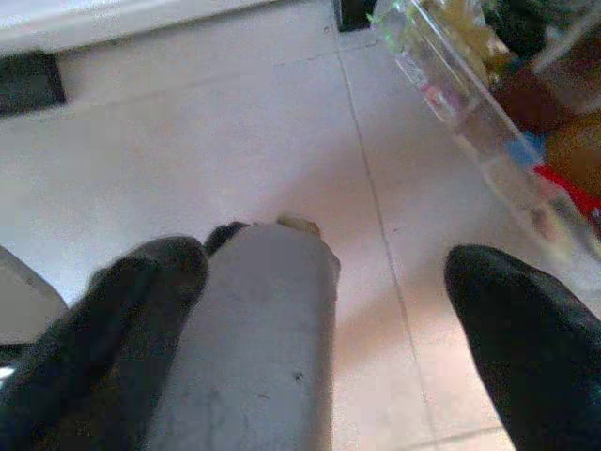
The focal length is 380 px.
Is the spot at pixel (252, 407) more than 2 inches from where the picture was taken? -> yes
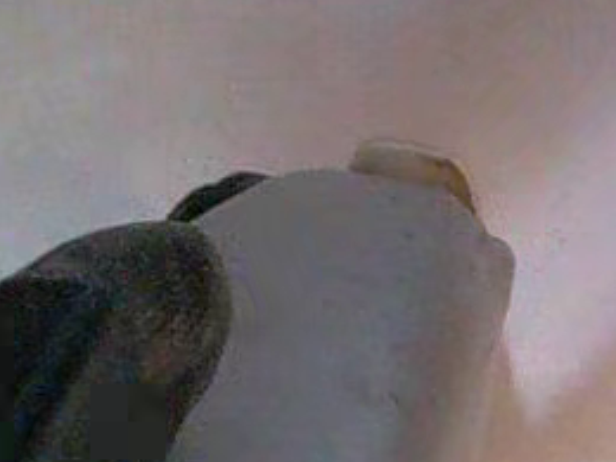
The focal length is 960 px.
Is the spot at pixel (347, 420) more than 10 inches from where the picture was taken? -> no
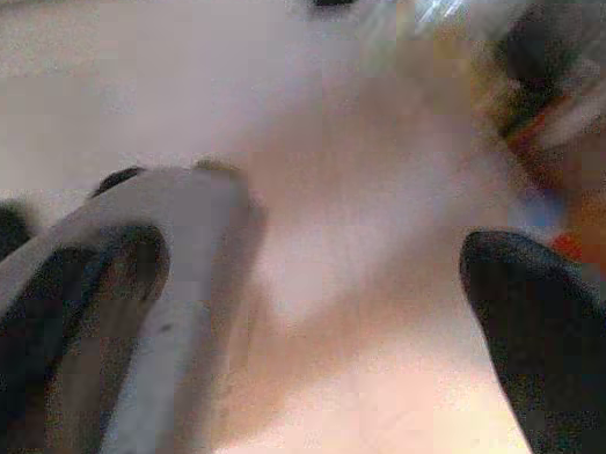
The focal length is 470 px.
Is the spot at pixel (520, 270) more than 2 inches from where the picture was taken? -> yes
